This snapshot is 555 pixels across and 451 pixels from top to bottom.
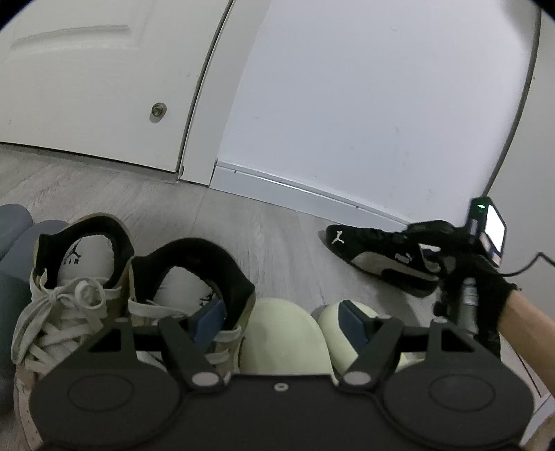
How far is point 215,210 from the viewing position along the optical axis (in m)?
0.467

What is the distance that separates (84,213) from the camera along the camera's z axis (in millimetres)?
317

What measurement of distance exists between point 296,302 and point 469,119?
63.1cm

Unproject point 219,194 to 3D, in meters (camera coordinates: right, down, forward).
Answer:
(-0.133, -0.100, 0.527)

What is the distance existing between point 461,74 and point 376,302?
58.7 centimetres

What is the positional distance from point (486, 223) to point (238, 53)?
19.38 inches

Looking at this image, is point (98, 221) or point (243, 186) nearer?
point (98, 221)

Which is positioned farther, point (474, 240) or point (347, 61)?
point (347, 61)

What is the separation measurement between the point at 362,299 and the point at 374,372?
1.131 feet

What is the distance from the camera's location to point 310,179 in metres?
0.560

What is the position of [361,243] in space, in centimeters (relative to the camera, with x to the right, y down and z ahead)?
(13.1, 0.1, 43.2)

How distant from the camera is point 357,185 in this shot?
0.578 m

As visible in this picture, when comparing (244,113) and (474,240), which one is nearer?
(474,240)

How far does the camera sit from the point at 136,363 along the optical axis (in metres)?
0.061

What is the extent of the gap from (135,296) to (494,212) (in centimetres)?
40.2

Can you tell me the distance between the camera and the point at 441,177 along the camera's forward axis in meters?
0.580

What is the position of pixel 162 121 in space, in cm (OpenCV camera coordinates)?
(-24.5, -24.2, 44.8)

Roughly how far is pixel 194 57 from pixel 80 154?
346 mm

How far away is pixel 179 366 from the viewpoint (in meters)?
0.063

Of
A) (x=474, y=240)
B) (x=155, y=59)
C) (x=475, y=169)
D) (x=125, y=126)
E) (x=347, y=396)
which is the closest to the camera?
(x=347, y=396)

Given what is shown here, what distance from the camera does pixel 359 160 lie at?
1.786 ft

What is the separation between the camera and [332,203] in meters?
0.583

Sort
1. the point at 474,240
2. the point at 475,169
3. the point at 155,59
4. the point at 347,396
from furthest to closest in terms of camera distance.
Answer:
1. the point at 475,169
2. the point at 155,59
3. the point at 474,240
4. the point at 347,396
